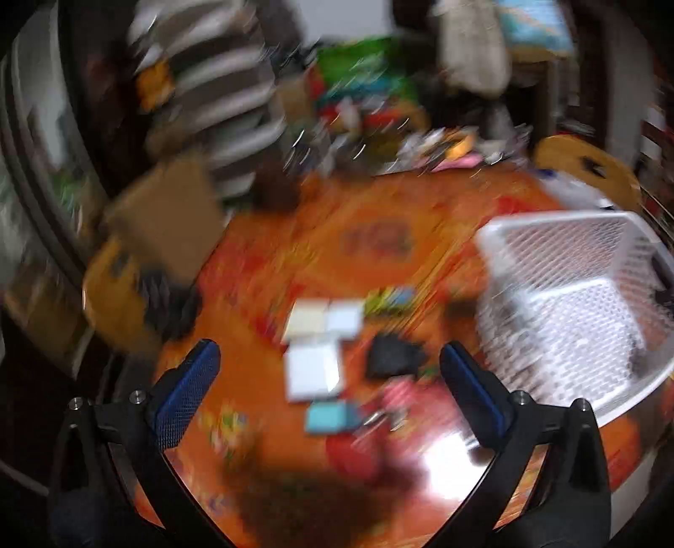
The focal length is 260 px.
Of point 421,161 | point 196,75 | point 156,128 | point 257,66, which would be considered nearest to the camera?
point 196,75

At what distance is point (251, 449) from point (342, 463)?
100mm

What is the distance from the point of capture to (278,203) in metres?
0.536

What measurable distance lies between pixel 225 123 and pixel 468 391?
0.660 meters

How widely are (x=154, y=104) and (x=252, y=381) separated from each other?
1188mm

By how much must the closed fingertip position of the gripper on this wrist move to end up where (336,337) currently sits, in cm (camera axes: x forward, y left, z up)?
(15.0, -0.8, -4.5)

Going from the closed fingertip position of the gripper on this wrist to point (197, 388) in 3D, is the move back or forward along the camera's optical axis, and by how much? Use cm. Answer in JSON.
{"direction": "back", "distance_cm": 4.7}

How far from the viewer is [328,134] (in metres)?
0.598

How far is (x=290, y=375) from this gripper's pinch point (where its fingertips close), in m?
0.140

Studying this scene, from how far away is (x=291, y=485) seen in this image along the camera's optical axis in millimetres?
187

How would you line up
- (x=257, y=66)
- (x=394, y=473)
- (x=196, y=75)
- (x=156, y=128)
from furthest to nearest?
(x=156, y=128), (x=257, y=66), (x=196, y=75), (x=394, y=473)

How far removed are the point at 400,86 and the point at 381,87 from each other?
8.7 centimetres

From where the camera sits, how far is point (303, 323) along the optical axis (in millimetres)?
304

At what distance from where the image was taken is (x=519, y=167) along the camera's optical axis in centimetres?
54.0

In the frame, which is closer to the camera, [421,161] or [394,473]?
[394,473]

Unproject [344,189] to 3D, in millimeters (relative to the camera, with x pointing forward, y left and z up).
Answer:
(591, -34, 178)

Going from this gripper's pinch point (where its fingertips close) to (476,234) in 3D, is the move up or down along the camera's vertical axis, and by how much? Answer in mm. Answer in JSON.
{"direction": "up", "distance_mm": 87}

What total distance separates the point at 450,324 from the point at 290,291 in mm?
230

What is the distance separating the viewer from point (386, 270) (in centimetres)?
37.8

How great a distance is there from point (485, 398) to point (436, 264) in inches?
12.55

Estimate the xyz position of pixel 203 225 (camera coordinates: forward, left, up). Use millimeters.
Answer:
(484, 260, 83)

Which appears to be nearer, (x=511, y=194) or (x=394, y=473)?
(x=394, y=473)

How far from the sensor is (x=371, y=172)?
1.948 ft

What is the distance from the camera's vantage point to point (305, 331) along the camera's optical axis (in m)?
0.294

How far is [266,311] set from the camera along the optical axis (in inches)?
14.47

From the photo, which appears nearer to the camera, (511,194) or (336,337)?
(336,337)

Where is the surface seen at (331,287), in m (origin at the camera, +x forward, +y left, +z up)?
(0.377, -0.002, -0.031)
